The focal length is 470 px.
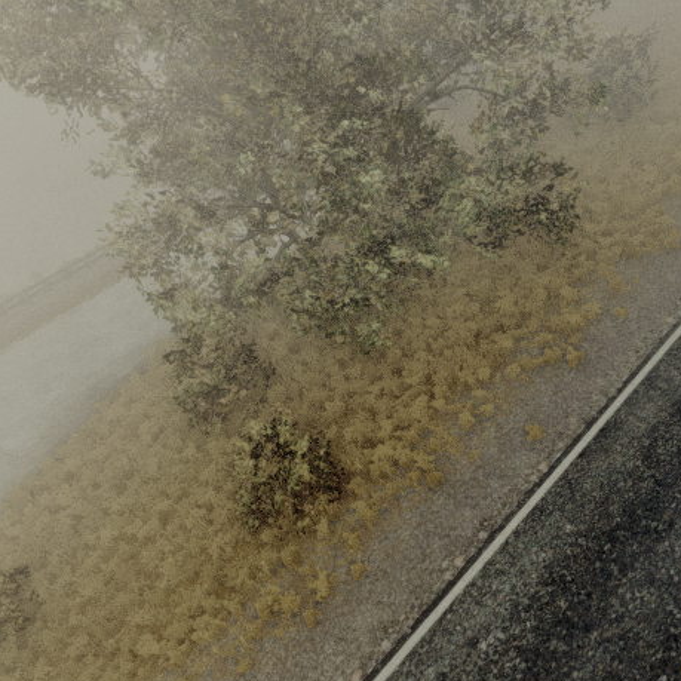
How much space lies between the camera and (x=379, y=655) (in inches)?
356

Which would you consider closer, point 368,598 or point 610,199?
point 368,598

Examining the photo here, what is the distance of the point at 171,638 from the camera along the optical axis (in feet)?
35.7

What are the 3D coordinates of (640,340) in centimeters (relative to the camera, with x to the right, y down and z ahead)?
(823, 2, 1235)

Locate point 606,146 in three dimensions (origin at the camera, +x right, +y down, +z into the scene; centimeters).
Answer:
(1249, -906, 2155)

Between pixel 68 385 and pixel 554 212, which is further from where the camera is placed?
pixel 68 385

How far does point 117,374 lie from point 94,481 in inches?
248

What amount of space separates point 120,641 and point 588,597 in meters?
10.6

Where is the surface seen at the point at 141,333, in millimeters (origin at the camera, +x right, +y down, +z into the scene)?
(-9511, -297, 23932)

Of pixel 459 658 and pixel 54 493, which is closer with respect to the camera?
pixel 459 658

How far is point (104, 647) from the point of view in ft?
38.4

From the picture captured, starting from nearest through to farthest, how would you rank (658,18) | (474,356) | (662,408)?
(662,408) < (474,356) < (658,18)

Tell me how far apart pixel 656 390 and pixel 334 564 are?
870cm

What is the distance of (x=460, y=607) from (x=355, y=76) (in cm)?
1160

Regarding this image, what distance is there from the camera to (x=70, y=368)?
77.9 ft

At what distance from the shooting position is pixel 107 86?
11329 mm

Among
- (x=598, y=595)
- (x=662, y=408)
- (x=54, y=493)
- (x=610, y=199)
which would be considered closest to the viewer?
(x=598, y=595)

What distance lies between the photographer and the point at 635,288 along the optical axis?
13.8m

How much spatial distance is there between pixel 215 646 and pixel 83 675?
2.92 meters

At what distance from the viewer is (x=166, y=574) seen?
12127 millimetres

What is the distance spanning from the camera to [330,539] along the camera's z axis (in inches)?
446

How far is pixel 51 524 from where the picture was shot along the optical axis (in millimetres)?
14861
